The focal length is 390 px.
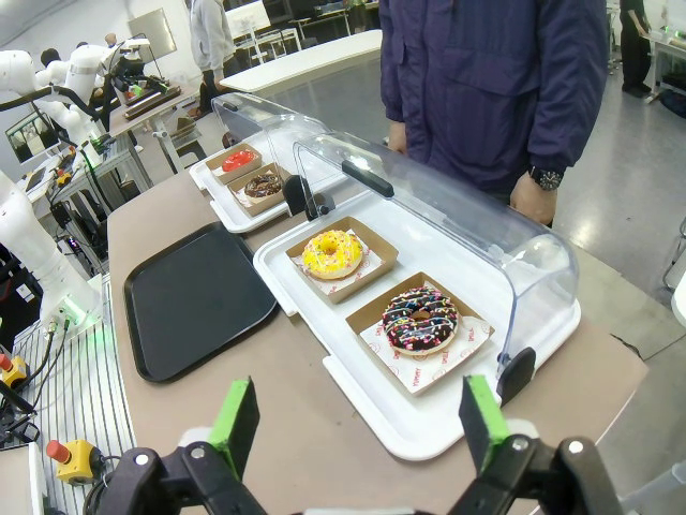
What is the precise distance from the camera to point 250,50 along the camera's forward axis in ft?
12.524

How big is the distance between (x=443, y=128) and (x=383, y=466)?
24.37 inches

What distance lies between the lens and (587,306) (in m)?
1.251

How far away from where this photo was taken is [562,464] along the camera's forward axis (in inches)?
3.19

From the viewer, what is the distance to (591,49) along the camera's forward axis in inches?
17.16

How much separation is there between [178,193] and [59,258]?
373 mm

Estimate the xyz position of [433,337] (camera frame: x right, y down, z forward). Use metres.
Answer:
(0.104, 0.083, 0.436)

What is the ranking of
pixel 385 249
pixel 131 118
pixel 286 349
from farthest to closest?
pixel 131 118 → pixel 385 249 → pixel 286 349

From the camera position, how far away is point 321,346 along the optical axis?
1.679ft

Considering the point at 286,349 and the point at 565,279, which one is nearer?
the point at 565,279

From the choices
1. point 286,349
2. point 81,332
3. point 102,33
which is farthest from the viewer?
point 102,33

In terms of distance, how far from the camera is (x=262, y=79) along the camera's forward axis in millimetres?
1816

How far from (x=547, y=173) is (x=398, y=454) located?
52.1 cm

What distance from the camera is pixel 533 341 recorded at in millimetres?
388

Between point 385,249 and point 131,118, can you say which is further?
point 131,118

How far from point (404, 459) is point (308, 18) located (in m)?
5.141

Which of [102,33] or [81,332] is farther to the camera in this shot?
[102,33]

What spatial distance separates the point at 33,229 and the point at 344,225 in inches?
28.99

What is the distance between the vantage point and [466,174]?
73.5 centimetres

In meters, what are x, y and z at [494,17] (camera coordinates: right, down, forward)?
(0.242, -0.397, 0.498)

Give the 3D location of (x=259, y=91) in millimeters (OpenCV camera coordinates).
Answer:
(-407, -845, 1727)

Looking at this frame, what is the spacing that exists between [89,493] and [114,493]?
0.689 m

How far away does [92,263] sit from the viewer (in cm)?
200.0
